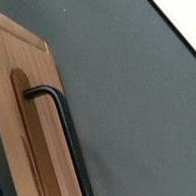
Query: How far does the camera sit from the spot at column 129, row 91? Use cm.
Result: around 42.7 cm
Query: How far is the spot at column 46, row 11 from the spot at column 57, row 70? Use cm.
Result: around 7.2 cm
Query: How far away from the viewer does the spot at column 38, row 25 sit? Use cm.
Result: around 45.6 cm
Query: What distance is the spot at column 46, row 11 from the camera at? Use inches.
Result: around 17.9 in
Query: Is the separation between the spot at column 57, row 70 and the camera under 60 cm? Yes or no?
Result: yes
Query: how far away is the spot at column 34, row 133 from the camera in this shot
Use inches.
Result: around 11.9 in
